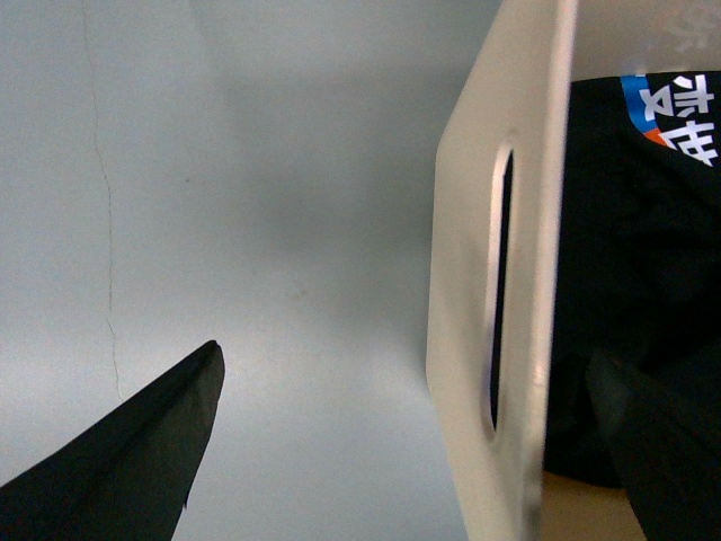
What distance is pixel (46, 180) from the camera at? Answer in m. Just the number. 0.282
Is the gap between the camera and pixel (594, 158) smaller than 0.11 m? No
